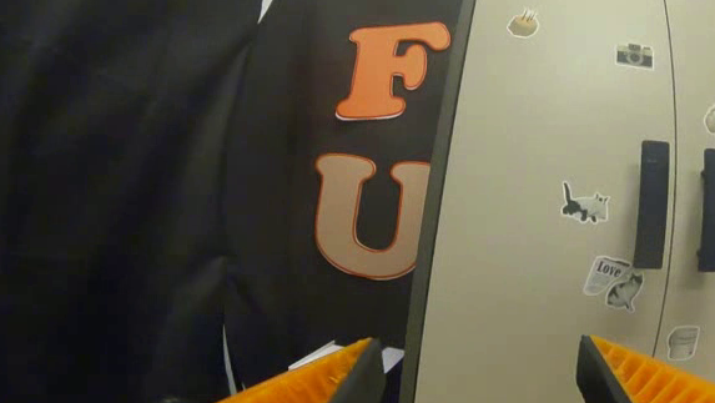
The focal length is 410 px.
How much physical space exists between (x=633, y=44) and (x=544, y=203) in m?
0.26

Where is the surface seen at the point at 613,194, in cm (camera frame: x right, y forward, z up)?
(26.9, 36.1, 0.3)

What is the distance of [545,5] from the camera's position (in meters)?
0.42

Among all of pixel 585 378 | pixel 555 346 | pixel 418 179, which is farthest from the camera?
pixel 418 179

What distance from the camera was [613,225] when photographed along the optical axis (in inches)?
14.08

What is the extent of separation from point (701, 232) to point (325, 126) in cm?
92.6

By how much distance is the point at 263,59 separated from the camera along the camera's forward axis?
1126 millimetres

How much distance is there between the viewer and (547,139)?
15.66 inches

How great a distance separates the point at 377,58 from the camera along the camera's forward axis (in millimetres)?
1044

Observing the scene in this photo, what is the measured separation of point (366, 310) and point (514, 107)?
29.37 inches

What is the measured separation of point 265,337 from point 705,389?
1.12m

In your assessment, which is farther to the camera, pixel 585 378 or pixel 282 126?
pixel 282 126

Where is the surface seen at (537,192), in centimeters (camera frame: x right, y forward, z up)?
(19.1, 39.6, 0.8)

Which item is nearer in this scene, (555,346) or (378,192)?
(555,346)

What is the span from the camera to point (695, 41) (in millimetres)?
326

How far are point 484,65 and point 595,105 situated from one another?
0.15 meters

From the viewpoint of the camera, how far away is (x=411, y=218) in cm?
95.2

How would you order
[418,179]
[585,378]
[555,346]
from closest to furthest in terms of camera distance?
[585,378] → [555,346] → [418,179]

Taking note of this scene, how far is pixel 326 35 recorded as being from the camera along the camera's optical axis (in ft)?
3.68

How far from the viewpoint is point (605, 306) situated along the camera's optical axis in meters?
0.35

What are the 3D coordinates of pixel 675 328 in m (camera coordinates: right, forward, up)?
(0.323, 0.312, -0.176)

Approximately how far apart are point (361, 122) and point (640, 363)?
0.98 m

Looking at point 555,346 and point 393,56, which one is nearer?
point 555,346
